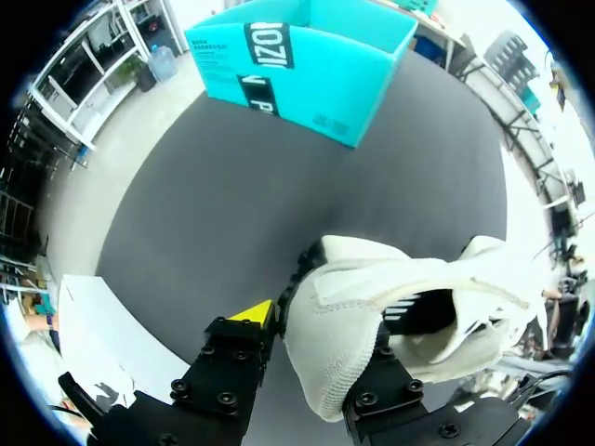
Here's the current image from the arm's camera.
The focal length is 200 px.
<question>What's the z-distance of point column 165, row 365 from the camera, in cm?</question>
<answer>~15.8 centimetres</answer>
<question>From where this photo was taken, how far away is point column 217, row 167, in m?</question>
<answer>~0.248 metres</answer>
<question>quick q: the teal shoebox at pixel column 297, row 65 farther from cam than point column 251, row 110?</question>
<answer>No</answer>
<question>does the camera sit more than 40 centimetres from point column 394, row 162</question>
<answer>No</answer>
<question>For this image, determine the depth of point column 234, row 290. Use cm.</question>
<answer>~21.6 centimetres</answer>
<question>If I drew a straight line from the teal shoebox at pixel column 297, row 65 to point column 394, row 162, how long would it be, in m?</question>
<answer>~0.193 metres</answer>
